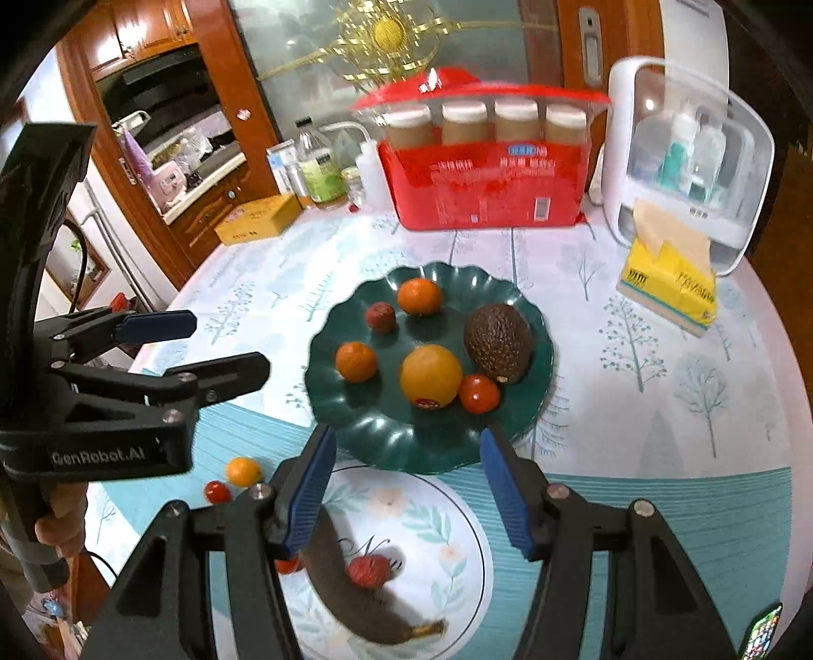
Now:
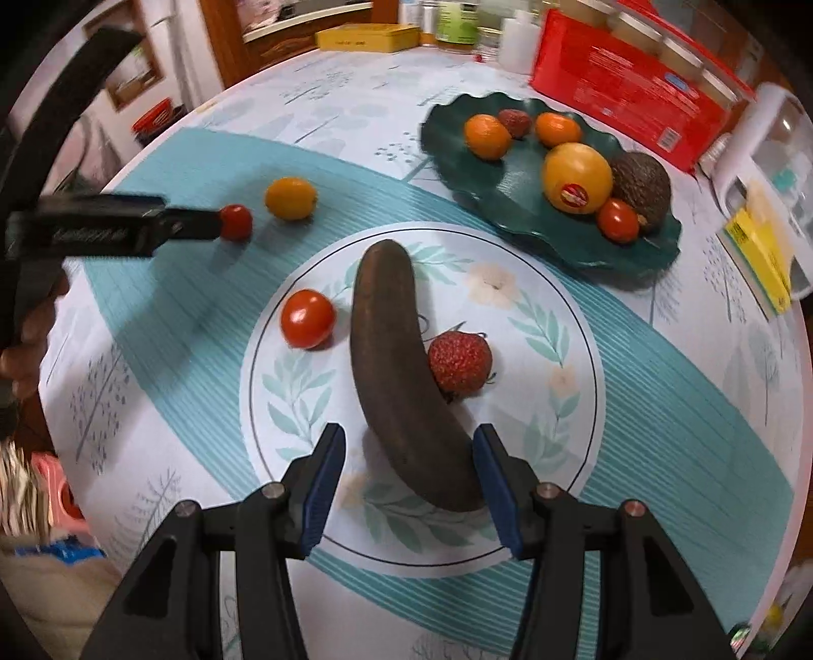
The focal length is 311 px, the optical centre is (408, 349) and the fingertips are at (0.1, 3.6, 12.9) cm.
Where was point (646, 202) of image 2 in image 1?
[499, 366]
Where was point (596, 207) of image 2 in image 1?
[453, 396]
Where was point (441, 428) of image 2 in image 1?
[369, 616]
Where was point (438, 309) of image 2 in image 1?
[356, 531]
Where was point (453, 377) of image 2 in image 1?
[365, 583]
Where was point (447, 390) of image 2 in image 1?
[366, 588]
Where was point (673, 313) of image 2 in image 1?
[558, 441]
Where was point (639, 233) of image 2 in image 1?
[503, 392]
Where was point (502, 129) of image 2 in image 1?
[363, 349]
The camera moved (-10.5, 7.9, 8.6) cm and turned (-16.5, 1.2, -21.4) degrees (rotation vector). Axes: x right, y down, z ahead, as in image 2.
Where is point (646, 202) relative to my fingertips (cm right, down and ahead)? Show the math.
In image 1: (499, 366)
Lens distortion: too large to triangulate
Estimated depth ≈ 16.2 cm
Right of the camera ≈ 17.9 cm
Down from the camera ≈ -11.1 cm
From the fingertips = (right, down, depth) − fingertips = (17.9, -11.1, 16.2) − (0.1, 3.6, 12.9) = (17.8, -14.7, 3.3) cm
Would closing now pinch that exact spot? no
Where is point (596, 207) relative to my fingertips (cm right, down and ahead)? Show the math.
In image 1: (453, 396)
Lens distortion: too large to triangulate
Estimated depth ≈ 17.3 cm
Right of the camera ≈ 13.3 cm
Down from the camera ≈ -10.0 cm
From the fingertips = (right, down, depth) − fingertips = (13.3, -10.0, 17.3) − (0.1, 3.6, 12.9) = (13.2, -13.6, 4.4) cm
Would closing now pinch that exact spot? no
